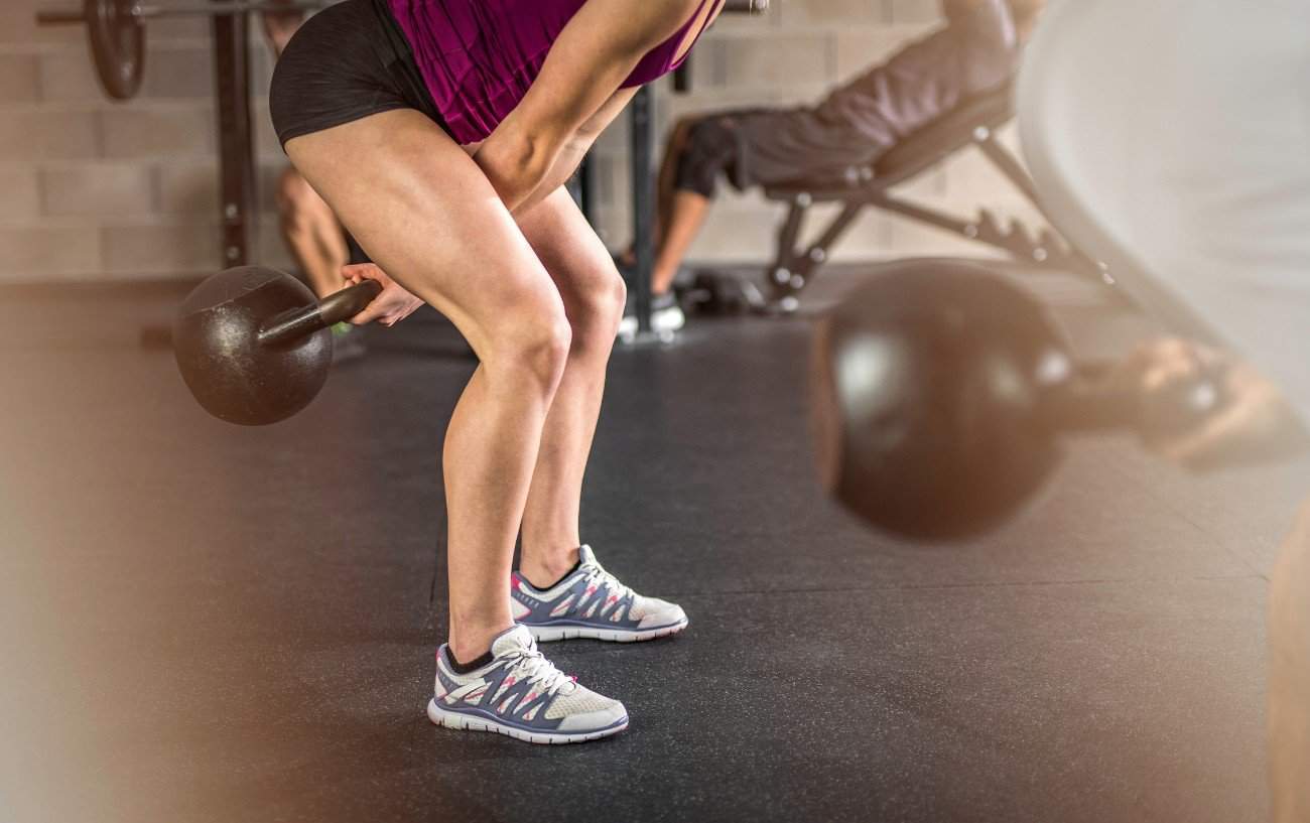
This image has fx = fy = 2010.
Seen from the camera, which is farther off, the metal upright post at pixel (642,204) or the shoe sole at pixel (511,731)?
The metal upright post, I'd say.

